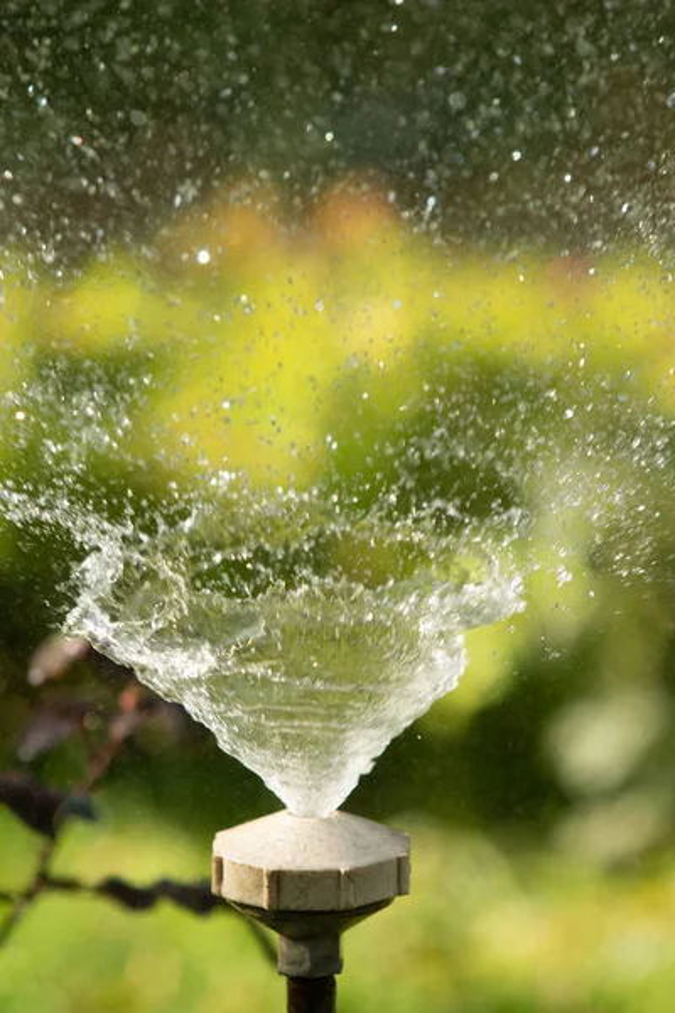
Teleop here, how wide is the metal sprinkler nozzle so I can set the jaws?
[1] 0.027 meters
[2] 0.050 meters
[3] 0.008 meters
[4] 0.014 meters
Answer: 2
